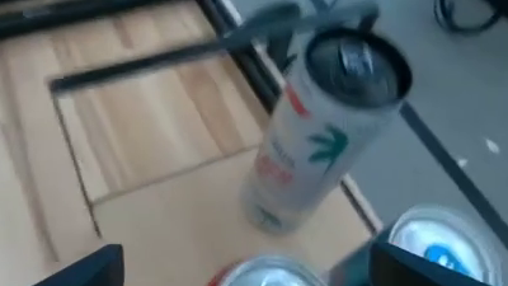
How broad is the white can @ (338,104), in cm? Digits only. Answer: 5.1
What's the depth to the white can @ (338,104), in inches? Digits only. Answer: 7.4
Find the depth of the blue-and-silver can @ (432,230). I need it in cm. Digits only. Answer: 18.9
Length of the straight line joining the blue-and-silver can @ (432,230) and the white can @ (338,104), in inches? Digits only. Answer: 2.8
